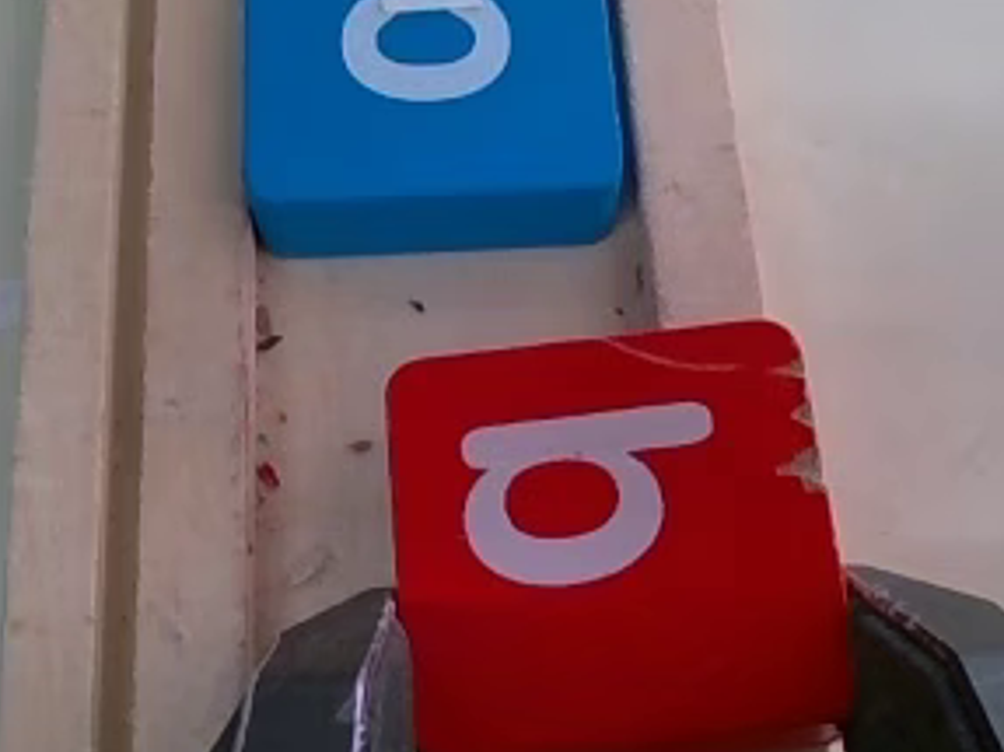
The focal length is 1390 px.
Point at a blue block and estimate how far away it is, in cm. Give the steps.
Pixel: (428, 40)
Edges: (245, 84), (612, 67)
Apparent size = √((612 − 245)² + (84 − 67)²) = 367 px
Real size ≈ 3.0 cm
Distance from the camera = focal length × real size / apparent size = 1390 × 3.0 / 367 = 11.4 cm
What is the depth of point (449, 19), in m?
0.116
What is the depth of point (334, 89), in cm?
11.4
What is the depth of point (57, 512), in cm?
10.8
